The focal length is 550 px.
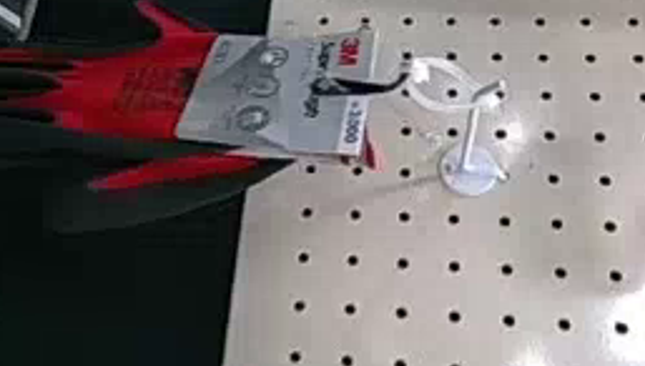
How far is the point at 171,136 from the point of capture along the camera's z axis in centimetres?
25.2

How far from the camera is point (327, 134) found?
0.806 ft

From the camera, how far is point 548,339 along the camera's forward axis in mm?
300

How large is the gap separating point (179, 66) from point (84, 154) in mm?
68

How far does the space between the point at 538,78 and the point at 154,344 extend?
322 mm

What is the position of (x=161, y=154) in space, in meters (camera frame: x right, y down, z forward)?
(-0.075, -0.013, 0.251)

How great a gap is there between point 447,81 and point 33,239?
34.5 cm

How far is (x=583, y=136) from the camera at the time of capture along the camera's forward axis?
1.143ft

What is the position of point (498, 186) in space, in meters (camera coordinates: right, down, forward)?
(0.104, 0.003, 0.337)

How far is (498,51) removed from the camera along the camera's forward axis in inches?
14.81

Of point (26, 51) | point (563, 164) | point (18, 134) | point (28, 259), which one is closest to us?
point (18, 134)

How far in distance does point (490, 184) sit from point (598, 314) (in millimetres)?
92

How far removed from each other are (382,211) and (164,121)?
143 millimetres

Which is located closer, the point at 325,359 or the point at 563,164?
the point at 325,359

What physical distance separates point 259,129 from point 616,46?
25.8cm

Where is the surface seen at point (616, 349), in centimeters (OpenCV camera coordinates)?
(15.5, 8.9, 29.7)

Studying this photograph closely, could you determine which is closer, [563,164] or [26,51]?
[26,51]

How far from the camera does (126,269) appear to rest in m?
0.412

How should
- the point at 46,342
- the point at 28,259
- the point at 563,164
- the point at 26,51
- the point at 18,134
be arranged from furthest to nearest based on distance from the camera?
1. the point at 28,259
2. the point at 46,342
3. the point at 563,164
4. the point at 26,51
5. the point at 18,134

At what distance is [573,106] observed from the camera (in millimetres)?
357

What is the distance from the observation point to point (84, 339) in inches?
15.46

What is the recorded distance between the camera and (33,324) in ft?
1.313

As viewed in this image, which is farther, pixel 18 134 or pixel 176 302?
pixel 176 302
